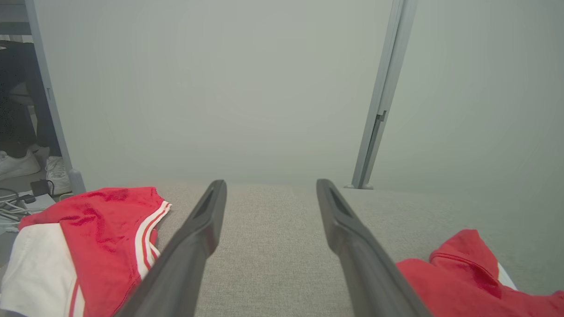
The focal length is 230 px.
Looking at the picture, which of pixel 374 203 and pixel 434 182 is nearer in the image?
pixel 374 203

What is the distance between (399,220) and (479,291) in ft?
0.63

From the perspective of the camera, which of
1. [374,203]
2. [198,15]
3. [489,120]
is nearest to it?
[374,203]

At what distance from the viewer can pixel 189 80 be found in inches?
25.68

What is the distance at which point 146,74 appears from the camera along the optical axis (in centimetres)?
63.8

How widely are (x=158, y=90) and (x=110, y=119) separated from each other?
0.600ft

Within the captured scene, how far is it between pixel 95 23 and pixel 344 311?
2.759 ft

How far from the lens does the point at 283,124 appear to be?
71.3 centimetres

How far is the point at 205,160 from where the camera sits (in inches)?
29.03

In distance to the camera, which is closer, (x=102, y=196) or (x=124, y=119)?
(x=102, y=196)

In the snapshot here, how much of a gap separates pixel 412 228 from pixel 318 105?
17.73 inches

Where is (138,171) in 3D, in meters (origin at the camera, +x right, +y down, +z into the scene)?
(-0.478, 0.044, 0.736)

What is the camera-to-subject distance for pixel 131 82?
64.2 cm

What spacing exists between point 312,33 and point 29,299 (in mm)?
723

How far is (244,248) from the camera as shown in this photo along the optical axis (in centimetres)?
28.3

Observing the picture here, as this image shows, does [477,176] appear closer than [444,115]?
No

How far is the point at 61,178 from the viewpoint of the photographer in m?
1.00

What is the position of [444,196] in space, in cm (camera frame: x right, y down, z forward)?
(36.1, 8.4, 50.0)

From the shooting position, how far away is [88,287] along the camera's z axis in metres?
0.18

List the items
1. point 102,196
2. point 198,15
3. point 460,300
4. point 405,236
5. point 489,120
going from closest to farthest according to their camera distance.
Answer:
point 460,300 → point 102,196 → point 405,236 → point 198,15 → point 489,120

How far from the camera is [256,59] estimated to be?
0.65 meters

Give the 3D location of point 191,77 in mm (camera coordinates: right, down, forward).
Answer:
(-259, -231, 651)

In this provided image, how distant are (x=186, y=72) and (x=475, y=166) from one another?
1016mm
